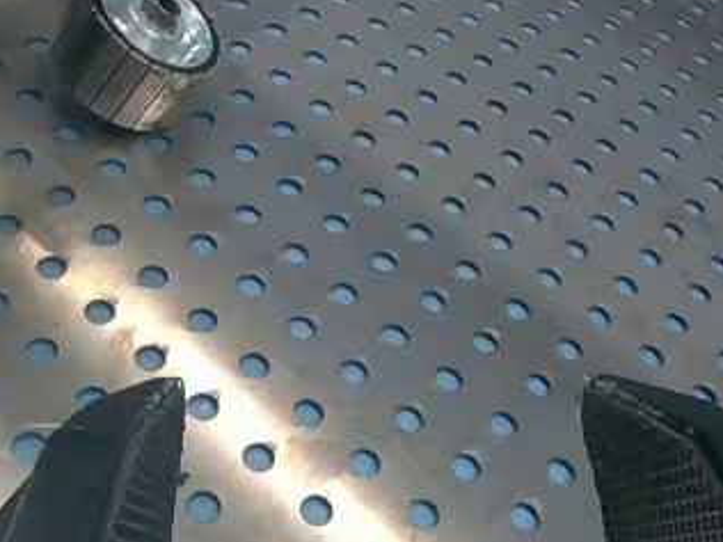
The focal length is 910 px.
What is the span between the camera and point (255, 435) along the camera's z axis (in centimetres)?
19.3

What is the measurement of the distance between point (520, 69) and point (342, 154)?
0.089 meters

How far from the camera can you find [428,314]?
23.0 centimetres

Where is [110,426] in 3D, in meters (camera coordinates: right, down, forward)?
(-0.023, 0.014, 0.082)

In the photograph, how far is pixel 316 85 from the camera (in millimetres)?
274

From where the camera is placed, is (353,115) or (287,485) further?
(353,115)

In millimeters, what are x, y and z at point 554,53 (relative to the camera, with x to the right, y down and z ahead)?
(67, -76, 329)

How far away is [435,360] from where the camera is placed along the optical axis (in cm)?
22.1

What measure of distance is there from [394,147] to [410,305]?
58 millimetres

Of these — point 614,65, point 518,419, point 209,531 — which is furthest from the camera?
point 614,65

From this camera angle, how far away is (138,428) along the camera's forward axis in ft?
0.269

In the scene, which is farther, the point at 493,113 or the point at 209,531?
the point at 493,113

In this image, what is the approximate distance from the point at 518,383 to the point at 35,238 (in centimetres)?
12.0

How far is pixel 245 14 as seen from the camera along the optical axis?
0.285 metres

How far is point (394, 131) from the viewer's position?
0.894ft

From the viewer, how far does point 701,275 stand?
0.273 meters

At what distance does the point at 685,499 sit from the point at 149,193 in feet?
0.561

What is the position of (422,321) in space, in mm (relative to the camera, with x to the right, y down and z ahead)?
(15, 13, 228)

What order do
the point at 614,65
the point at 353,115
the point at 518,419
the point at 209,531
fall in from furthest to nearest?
the point at 614,65
the point at 353,115
the point at 518,419
the point at 209,531

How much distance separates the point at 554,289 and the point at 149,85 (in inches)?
4.70

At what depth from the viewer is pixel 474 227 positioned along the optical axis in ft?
0.842
